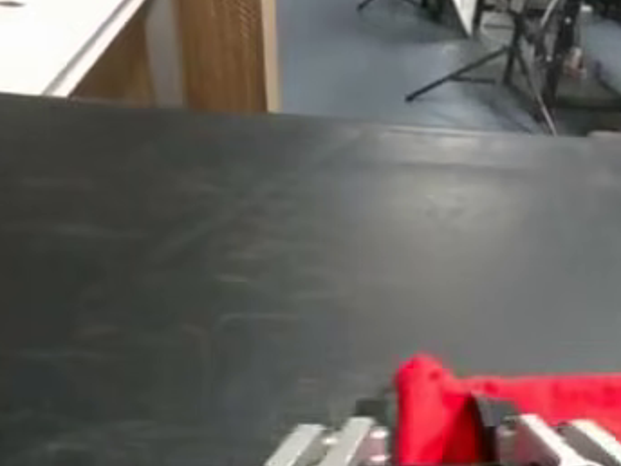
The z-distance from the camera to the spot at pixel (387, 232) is 0.306 metres.
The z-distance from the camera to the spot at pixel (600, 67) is 2.619 metres.
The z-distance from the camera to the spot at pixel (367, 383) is 0.231 metres.
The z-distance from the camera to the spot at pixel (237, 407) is 0.222 metres.
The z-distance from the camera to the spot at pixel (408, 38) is 2.784 metres.
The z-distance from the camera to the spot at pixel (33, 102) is 0.398 metres.
